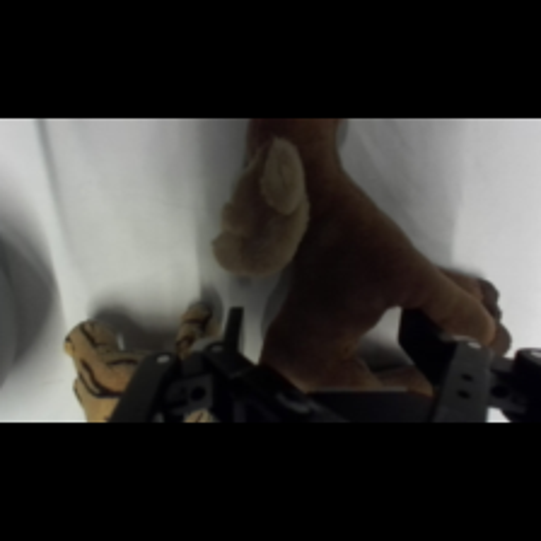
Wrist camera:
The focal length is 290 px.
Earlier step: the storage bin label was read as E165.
Q1. For this image, determine the depth of the spot at pixel (361,312).
A1. 13.5 cm

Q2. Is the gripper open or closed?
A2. It looks open.

Q3. Between the deer @ (351,266) and the spot at pixel (411,218), what's closest to the camera?
A3. the deer @ (351,266)

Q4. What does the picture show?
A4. Black gripper parts are over a white surface with a large brown plush animal and a smaller striped toy at the lower left.

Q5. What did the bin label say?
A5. E165

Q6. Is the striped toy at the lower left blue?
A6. No, the striped toy is orange-tan with dark stripes.

Q7. How far would I have to move to get from the spot at pixel (489,155) to the deer @ (351,266) in a straight line?
A7. 11.8 cm

